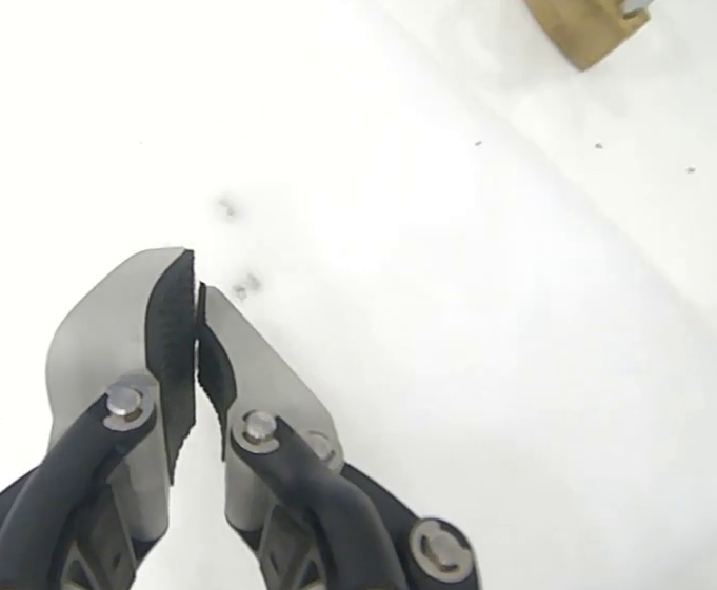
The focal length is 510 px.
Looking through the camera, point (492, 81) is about 7.7 inches away.
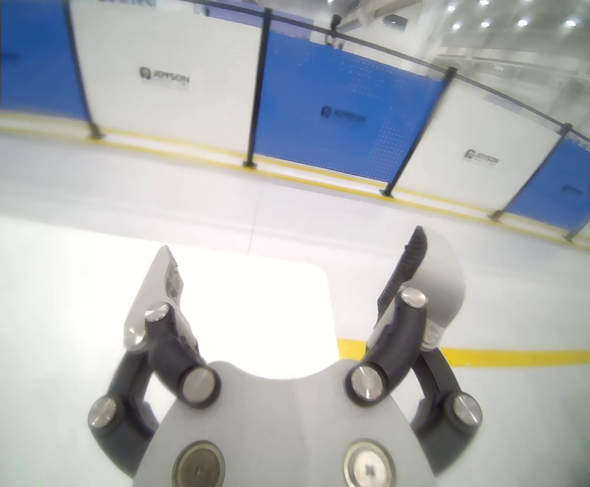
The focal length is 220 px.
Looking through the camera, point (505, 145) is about 79.4 inches away.
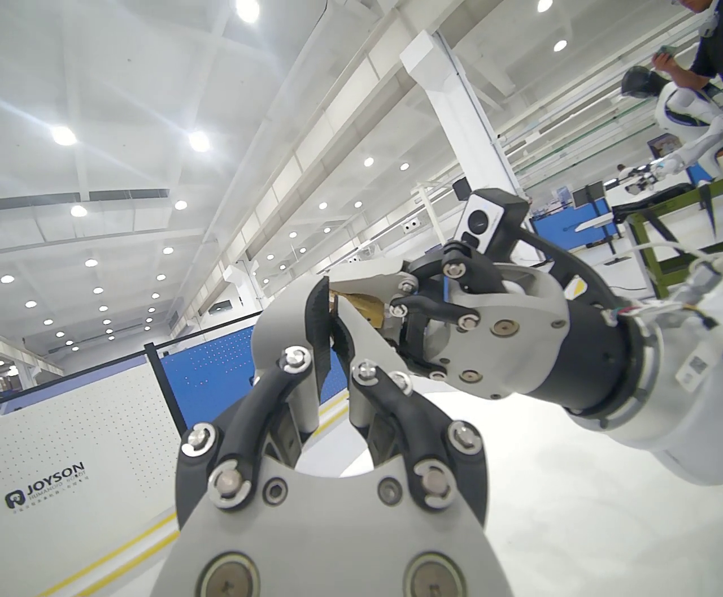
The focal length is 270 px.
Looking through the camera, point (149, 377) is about 69.6 inches away.
